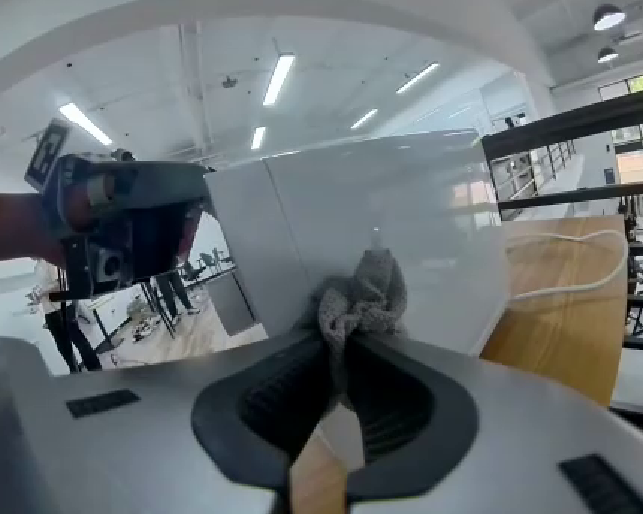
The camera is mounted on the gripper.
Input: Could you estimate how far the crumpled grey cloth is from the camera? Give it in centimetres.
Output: 11 centimeters
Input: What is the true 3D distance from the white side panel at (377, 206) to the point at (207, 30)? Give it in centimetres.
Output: 359 centimeters
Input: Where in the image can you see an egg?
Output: I'd need a view that shows the egg, and this one doesn't.
